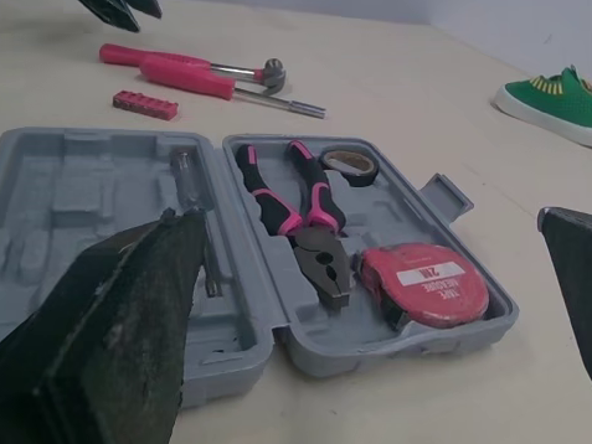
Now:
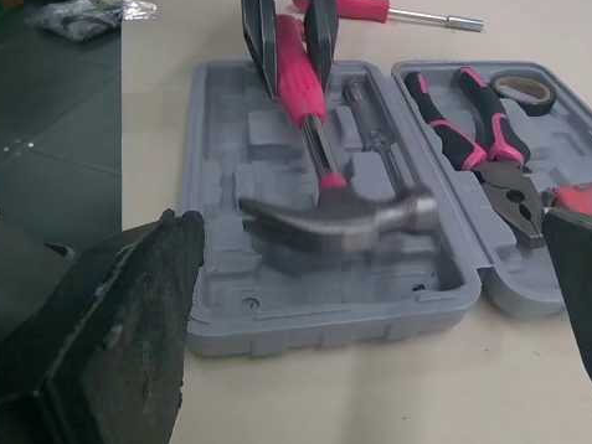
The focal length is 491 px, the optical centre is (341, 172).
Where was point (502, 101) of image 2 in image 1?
[326, 172]
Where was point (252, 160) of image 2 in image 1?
[53, 228]
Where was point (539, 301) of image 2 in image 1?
[333, 357]
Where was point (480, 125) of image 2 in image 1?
[305, 195]
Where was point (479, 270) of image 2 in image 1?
[275, 330]
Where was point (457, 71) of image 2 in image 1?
[288, 145]
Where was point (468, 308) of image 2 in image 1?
[258, 368]
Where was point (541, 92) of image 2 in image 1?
[366, 165]
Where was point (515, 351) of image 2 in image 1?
[310, 411]
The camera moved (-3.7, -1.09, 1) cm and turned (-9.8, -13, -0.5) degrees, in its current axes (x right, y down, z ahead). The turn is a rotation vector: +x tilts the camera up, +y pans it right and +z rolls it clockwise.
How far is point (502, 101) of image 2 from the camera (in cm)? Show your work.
Match in image 1: (326, 172)
Lens distortion: small
Corrected for the turn = (326, 172) rotated by (9.8, 13, 0.5) degrees = (440, 86)
Disparity in x = 440 - 502 = -62 px
Pixels from centre = 440 - 341 = 99 px
Depth = (focal length * move right - pixels from centre * move ahead) / disparity = (491 * (-3.7) - 99 * 1) / (-62) = (-1816.7 - 99) / (-62) = -1915.7 / (-62) = 30.9 cm
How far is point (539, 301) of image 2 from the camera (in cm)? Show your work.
Match in image 1: (333, 357)
Lens distortion: small
Corrected for the turn = (333, 357) rotated by (9.8, 13, 0.5) degrees = (443, 269)
Disparity in x = 443 - 539 = -96 px
Pixels from centre = 443 - 341 = 102 px
Depth = (focal length * move right - pixels from centre * move ahead) / disparity = (491 * (-3.7) - 102 * 1) / (-96) = (-1816.7 - 102) / (-96) = -1918.7 / (-96) = 20.0 cm
